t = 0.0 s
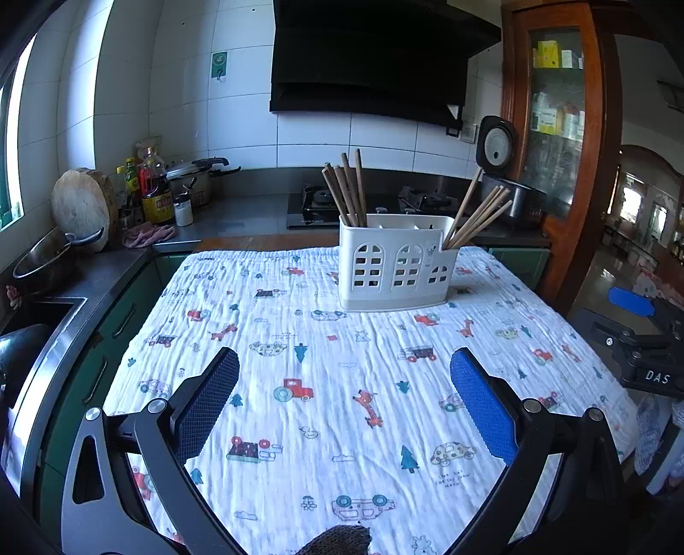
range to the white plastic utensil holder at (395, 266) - 15.1 in
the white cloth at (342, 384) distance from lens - 11.5 in
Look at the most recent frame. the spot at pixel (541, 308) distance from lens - 17.2 in
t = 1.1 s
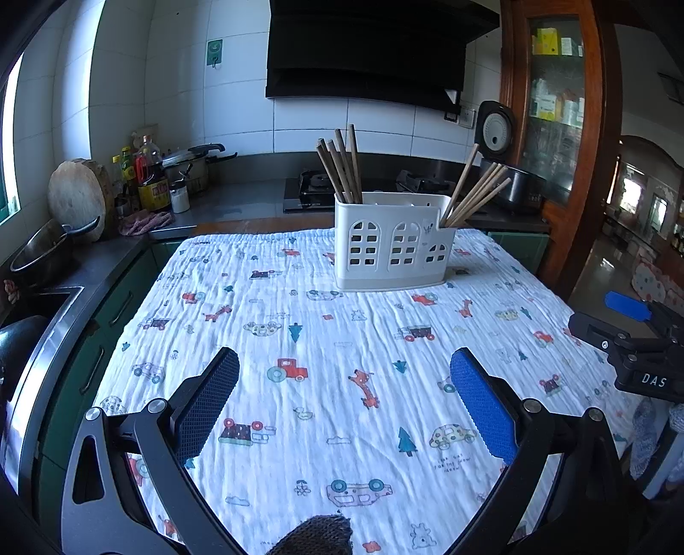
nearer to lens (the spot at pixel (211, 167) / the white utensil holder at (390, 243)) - the white utensil holder at (390, 243)
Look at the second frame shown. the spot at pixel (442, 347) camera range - 12.4 in
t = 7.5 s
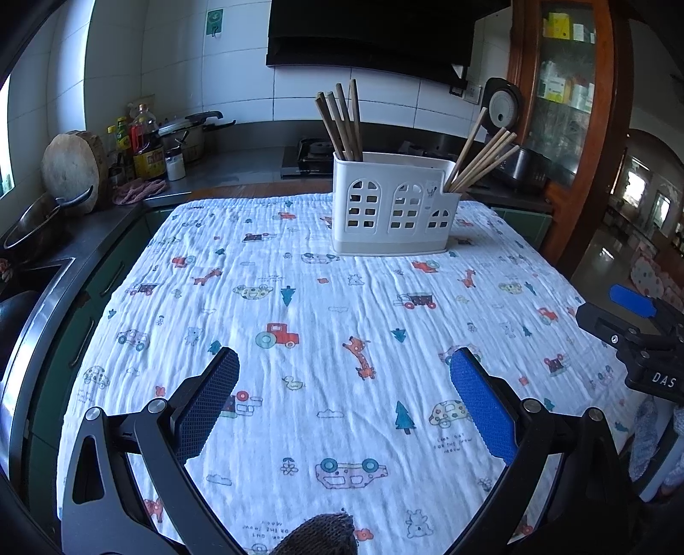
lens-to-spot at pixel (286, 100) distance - 36.5 in
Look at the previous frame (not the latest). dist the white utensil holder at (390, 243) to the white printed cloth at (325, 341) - 6.5 in
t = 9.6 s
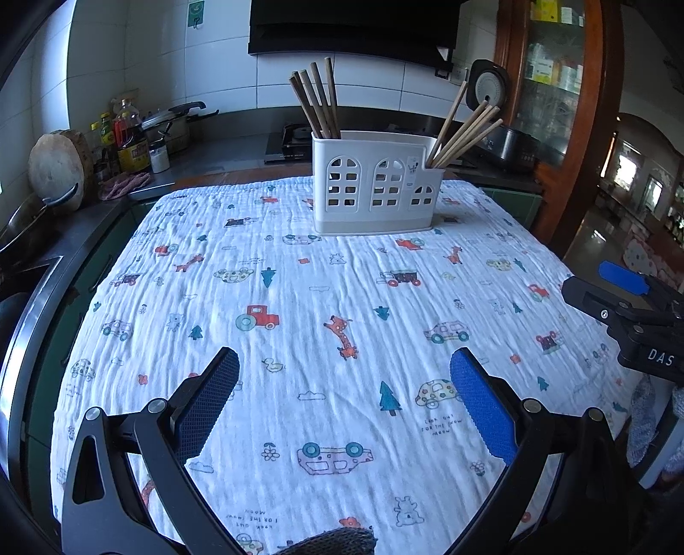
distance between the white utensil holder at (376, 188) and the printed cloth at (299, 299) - 7.1 in
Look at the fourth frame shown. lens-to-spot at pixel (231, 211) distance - 16.7 in
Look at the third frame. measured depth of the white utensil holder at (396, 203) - 13.5 in
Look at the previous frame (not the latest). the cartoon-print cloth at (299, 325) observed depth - 11.0 in
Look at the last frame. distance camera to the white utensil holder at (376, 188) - 13.4 in
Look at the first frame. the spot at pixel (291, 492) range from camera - 6.9 in
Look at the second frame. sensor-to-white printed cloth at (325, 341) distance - 12.6 in
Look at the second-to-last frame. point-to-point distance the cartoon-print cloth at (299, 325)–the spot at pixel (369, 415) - 4.8 in
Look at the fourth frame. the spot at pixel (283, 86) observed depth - 34.7 in
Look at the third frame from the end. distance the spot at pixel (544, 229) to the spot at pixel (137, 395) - 53.3 in
